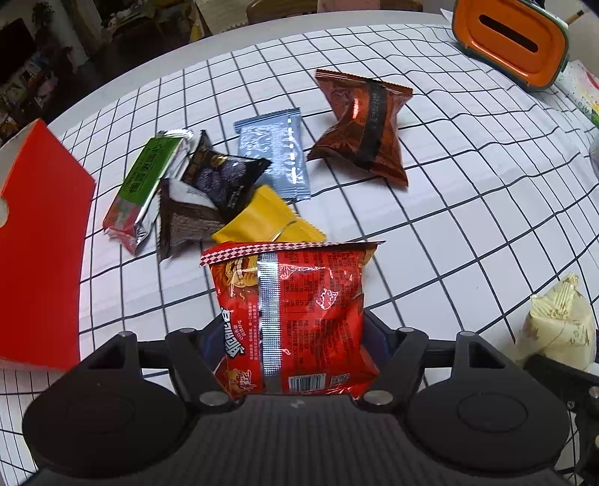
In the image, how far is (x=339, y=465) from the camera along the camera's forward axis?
0.041m

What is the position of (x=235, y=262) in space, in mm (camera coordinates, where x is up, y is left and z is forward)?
(-6, 30, 137)

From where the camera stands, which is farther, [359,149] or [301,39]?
[301,39]

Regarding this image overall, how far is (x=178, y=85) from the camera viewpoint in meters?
0.313

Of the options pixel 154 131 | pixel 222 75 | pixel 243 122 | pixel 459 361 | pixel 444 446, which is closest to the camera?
pixel 444 446

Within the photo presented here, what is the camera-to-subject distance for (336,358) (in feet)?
0.438

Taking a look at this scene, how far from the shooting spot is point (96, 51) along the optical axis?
102.09 inches

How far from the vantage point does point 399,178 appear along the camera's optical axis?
0.667ft

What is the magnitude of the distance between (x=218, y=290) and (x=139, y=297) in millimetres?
97

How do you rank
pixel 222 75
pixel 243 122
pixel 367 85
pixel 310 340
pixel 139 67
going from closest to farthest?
pixel 310 340, pixel 367 85, pixel 243 122, pixel 222 75, pixel 139 67

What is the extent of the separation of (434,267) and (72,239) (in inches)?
12.01

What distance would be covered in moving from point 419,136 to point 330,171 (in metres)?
0.100

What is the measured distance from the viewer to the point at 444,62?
29.6 centimetres

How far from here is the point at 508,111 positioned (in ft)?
0.809

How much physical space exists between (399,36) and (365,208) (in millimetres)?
354

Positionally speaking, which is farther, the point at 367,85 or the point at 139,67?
the point at 139,67

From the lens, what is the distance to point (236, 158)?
190 millimetres

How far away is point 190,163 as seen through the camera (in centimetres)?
20.0

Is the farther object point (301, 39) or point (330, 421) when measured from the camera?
point (301, 39)

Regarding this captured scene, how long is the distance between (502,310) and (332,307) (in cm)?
13.4

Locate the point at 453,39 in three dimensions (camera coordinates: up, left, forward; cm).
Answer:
(37.0, -27.5, 32.9)

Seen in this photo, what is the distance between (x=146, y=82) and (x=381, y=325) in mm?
459

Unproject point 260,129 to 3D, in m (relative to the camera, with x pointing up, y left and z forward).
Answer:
(0.101, 0.030, 0.219)
